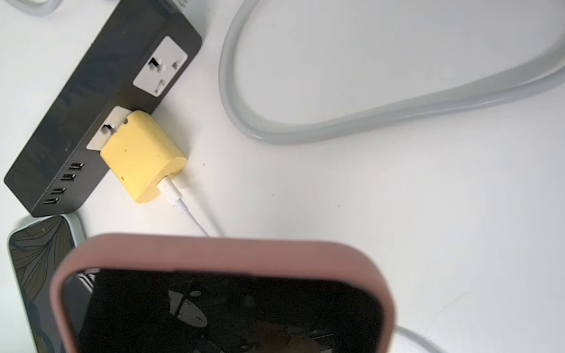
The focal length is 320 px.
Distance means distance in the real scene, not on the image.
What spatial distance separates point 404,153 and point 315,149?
0.165 ft

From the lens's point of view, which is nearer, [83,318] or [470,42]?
[83,318]

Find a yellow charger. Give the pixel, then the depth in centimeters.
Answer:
(143, 161), 19.7 centimeters

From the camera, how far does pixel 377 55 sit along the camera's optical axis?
212 mm

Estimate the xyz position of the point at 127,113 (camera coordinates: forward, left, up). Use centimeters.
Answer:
(19.9, 10.2, 3.9)

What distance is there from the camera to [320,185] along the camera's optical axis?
0.699 ft

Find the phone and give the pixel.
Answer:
[225,346]

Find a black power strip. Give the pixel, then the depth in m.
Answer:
[95, 98], 0.179 m

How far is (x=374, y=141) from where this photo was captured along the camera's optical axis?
0.692 ft

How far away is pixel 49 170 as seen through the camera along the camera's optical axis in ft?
0.594

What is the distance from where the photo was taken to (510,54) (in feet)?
0.670

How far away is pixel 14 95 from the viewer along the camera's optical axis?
239 millimetres

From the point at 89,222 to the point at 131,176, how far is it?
0.071 metres

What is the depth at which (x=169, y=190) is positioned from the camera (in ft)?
0.673

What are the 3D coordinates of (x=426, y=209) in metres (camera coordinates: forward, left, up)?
(0.207, -0.081, -0.019)

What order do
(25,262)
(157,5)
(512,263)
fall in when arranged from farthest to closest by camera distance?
(25,262) > (512,263) > (157,5)

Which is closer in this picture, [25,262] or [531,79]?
[531,79]

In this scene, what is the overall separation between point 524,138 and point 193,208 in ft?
0.638

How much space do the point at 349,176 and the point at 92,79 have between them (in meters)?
0.166

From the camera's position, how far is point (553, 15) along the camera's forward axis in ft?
0.667
